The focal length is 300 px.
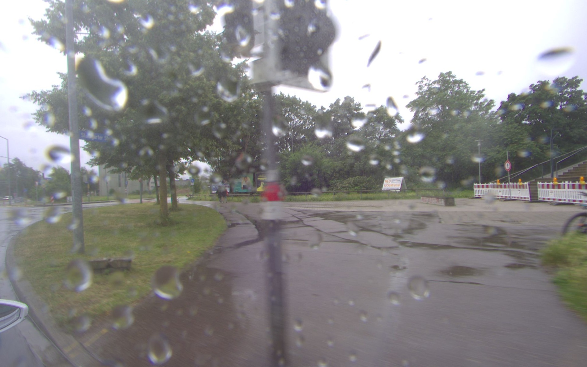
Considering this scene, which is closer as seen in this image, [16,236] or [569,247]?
[569,247]

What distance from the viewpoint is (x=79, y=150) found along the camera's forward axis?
696 cm

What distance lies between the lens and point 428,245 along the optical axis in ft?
22.4

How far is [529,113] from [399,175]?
15105 millimetres

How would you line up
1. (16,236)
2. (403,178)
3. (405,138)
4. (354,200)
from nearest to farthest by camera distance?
(16,236), (354,200), (403,178), (405,138)

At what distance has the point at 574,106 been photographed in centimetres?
3510

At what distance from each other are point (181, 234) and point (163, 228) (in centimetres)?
231

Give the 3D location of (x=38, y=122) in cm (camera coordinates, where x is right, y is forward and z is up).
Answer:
(-969, 1140, 244)

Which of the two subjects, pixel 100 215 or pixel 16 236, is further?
pixel 100 215

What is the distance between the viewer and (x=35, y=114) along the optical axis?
11928mm

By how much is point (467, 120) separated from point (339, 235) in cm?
3813

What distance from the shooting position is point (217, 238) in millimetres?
8523

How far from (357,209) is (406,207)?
297 centimetres

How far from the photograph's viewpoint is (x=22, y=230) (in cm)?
1117

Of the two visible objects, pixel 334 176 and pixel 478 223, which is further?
pixel 334 176

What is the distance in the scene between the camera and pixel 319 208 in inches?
734

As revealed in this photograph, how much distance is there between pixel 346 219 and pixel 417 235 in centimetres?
411

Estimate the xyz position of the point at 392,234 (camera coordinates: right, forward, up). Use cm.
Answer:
(267, 811, -119)

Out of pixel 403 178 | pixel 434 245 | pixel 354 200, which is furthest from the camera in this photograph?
pixel 403 178

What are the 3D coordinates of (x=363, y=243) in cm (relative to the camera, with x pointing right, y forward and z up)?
(171, 733, -127)

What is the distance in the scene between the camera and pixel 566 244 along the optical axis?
4946 millimetres

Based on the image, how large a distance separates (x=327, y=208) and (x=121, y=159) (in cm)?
1263

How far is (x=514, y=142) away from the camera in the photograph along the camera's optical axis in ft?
111
